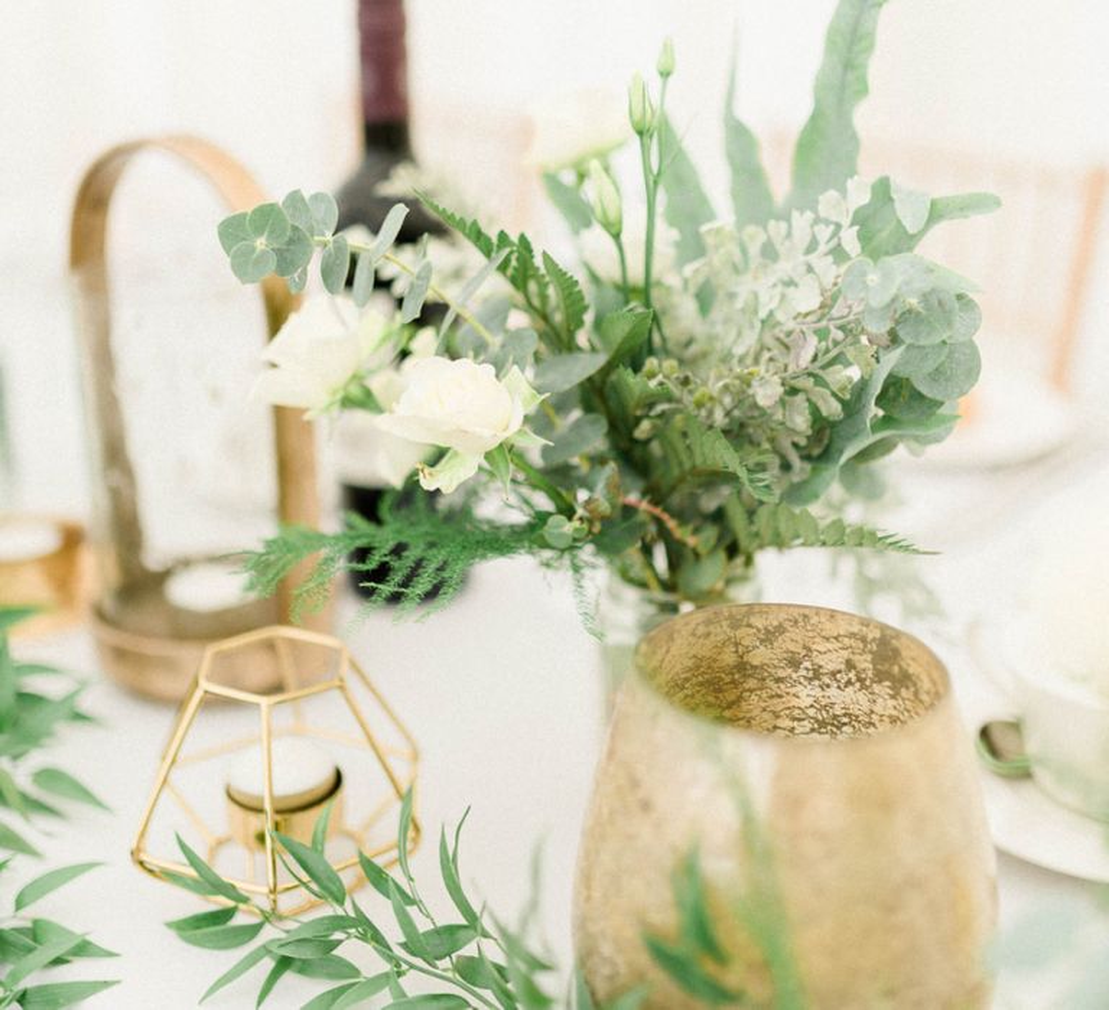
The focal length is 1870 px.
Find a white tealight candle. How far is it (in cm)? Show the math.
Pixel: (289, 775)
Edges: (227, 784), (337, 768)
Size in the image = √((337 − 227)² + (784 − 768)²) = 111 px
True size ≈ 3.7 cm
Distance from the camera = focal length × true size / size in the image = 1870 × 3.7 / 111 = 62.3 cm
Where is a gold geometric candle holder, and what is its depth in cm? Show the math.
Pixel: (279, 768)
Edges: (152, 875), (374, 687)
Size in the image = √((374 − 152)² + (875 − 687)²) = 291 px
True size ≈ 10.2 cm
Distance from the camera = focal length × true size / size in the image = 1870 × 10.2 / 291 = 65.5 cm
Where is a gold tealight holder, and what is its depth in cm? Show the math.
Pixel: (117, 530)
Edges: (143, 140), (182, 694)
Size in the image = √((182 − 143)² + (694 − 140)²) = 555 px
True size ≈ 22.3 cm
Distance from the camera = focal length × true size / size in the image = 1870 × 22.3 / 555 = 75.1 cm
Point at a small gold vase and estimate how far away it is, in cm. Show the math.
Pixel: (789, 818)
Edges: (627, 680), (988, 989)
Size in the image = √((988 − 627)² + (989 − 680)²) = 475 px
True size ≈ 11.9 cm
Distance from the camera = focal length × true size / size in the image = 1870 × 11.9 / 475 = 46.8 cm
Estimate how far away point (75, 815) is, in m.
0.655
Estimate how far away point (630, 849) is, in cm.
48.1
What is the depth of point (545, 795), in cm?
67.2
